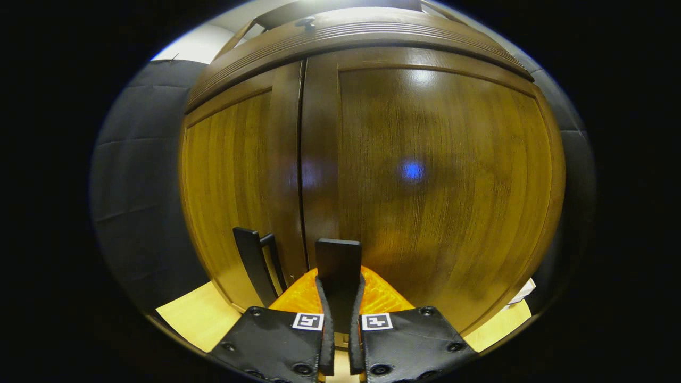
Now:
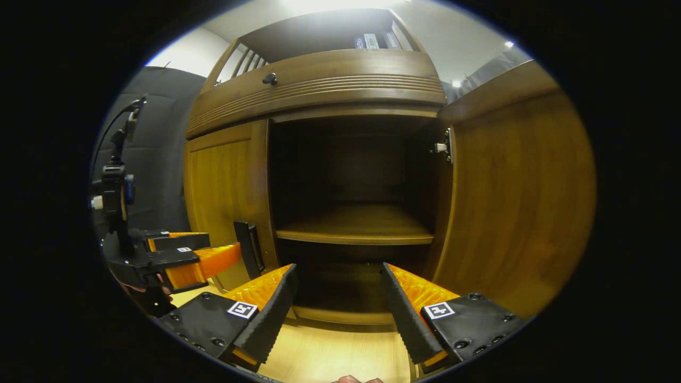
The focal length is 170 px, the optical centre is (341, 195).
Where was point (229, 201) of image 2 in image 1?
[230, 192]
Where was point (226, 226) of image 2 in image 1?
[229, 231]
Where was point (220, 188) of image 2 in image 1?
[219, 170]
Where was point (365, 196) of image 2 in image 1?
hidden
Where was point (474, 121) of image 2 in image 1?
moved
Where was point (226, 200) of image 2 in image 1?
[227, 190]
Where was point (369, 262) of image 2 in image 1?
hidden
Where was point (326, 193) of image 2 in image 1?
hidden
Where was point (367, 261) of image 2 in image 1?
hidden
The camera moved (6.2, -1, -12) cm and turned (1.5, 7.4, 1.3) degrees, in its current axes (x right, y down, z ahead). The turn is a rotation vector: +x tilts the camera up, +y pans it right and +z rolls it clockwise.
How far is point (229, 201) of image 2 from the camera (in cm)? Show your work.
Same point in image 1: (230, 192)
Lens distortion: too large to triangulate
Depth by eye ≈ 27.1 cm
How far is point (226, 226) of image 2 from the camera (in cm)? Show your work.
Same point in image 1: (229, 231)
Lens distortion: too large to triangulate
Depth by eye ≈ 28.2 cm
